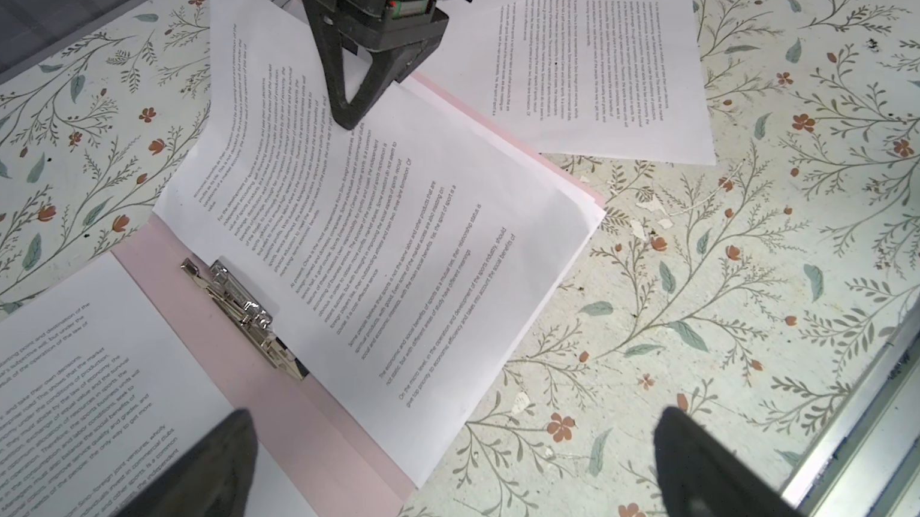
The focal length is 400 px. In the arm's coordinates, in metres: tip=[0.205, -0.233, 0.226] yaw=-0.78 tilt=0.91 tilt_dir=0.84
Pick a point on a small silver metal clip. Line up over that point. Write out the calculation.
Small silver metal clip: at (227, 292)
Spot straight below the gripper: (469, 414)
Offset right in the picture ≈ -0.193 m
Offset up in the picture ≈ 0.084 m
Picture right, in the arm's axes = (cos(yaw), sin(yaw)) = (cos(-0.78), sin(-0.78)) = (0.711, -0.703)
Picture up, in the arm's axes = (-sin(yaw), cos(yaw)) = (0.703, 0.711)
Move = offset right × picture right + offset up × picture up = -0.193 × (0.711, -0.703) + 0.084 × (0.703, 0.711) = (-0.078, 0.195) m
Goal = tip + move = (0.205, -0.233) + (-0.078, 0.195) = (0.127, -0.038) m
Length of the move = √((-0.078)² + 0.195²) = 0.210 m
Lined up before the move (within 0.02 m)? 0.210 ≥ 0.02, so no
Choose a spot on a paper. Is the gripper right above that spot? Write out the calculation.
Paper: at (35, 429)
Spot straight below the gripper: (469, 414)
Offset right in the picture ≈ -0.292 m
Offset up in the picture ≈ -0.006 m
Picture right, in the arm's axes = (cos(yaw), sin(yaw)) = (cos(-0.78), sin(-0.78)) = (0.711, -0.703)
Picture up, in the arm's axes = (-sin(yaw), cos(yaw)) = (0.703, 0.711)
Move = offset right × picture right + offset up × picture up = -0.292 × (0.711, -0.703) + (-0.006) × (0.703, 0.711) = (-0.212, 0.201) m
Goal = tip + move = (0.205, -0.233) + (-0.212, 0.201) = (-0.007, -0.032) m
Length of the move = √((-0.212)² + 0.201²) = 0.292 m
Lined up (within 0.02 m)? 0.292 ≥ 0.02, so no
